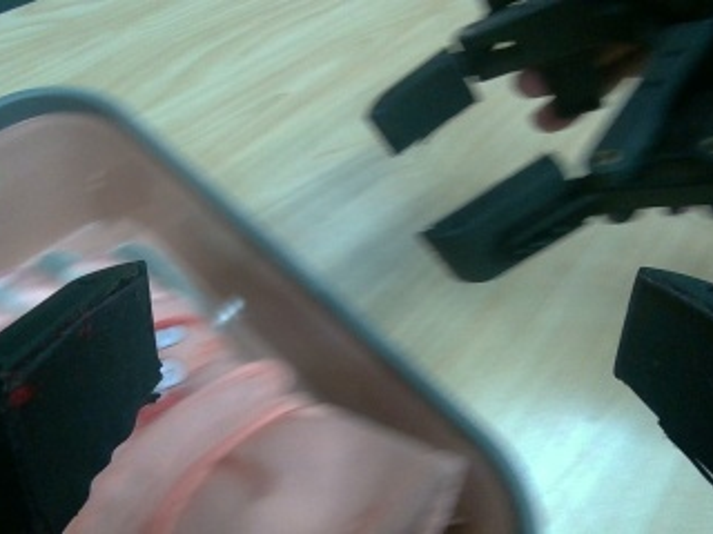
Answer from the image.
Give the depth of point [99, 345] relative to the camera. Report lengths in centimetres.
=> around 6.9 cm
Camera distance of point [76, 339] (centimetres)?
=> around 6.5 cm
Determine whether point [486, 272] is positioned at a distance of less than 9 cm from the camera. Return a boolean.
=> false
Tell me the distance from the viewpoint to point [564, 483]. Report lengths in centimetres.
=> around 24.5 cm
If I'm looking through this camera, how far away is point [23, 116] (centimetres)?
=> around 20.0 cm
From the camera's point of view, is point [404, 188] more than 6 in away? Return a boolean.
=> true
